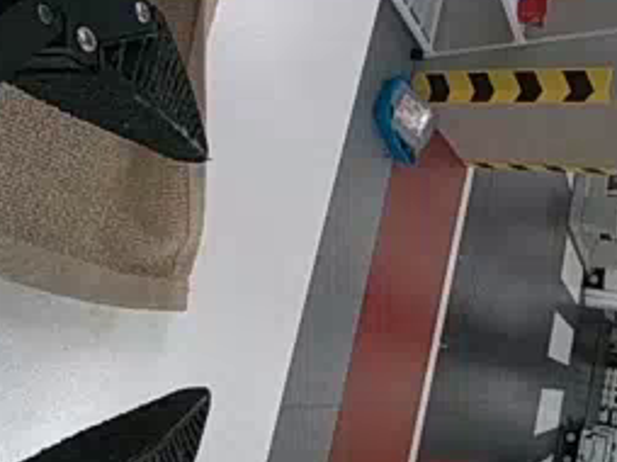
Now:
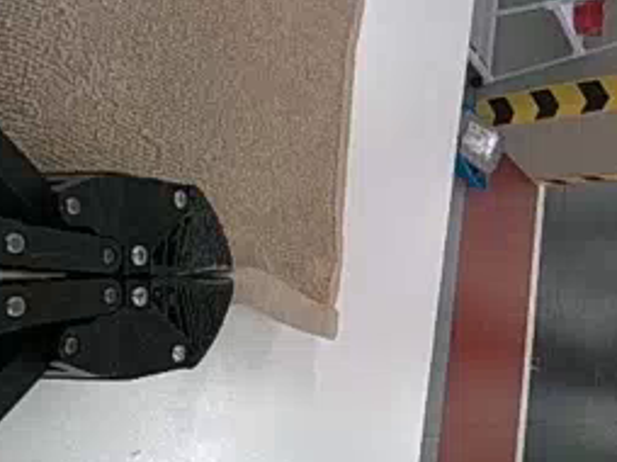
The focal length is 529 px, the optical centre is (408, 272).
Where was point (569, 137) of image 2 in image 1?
[502, 123]
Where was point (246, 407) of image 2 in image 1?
[52, 399]
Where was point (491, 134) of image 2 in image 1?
[425, 111]
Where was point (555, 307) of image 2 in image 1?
[470, 288]
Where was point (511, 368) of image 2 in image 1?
[420, 344]
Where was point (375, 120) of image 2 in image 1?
[250, 94]
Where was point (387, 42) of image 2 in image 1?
[274, 10]
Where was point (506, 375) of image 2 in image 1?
[414, 351]
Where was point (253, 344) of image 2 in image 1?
[67, 330]
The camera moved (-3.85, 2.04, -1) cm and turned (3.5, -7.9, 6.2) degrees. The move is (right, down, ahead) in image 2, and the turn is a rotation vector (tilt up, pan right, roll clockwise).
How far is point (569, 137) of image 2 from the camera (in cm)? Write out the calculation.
In image 1: (502, 123)
Lens distortion: small
Corrected for the turn = (502, 123) rotated by (-3.5, 7.9, -6.2) degrees = (562, 140)
Disparity in x = 562 - 569 = -7 px, too small to triangulate
Depth ≈ 229.0 cm
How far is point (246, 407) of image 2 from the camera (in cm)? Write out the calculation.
In image 1: (52, 399)
Lens distortion: small
Corrected for the turn = (52, 399) rotated by (-3.5, 7.9, -6.2) degrees = (160, 455)
Disparity in x = 160 - 246 = -86 px
Pixels from centre = 160 - 408 = -248 px
Depth = (focal length * move right - pixels from centre * move ahead) / disparity = (529 * (-3.85) - (-248) * (-1)) / (-86) = (-2036.65 - 248) / (-86) = -2284.65 / (-86) = 26.6 cm
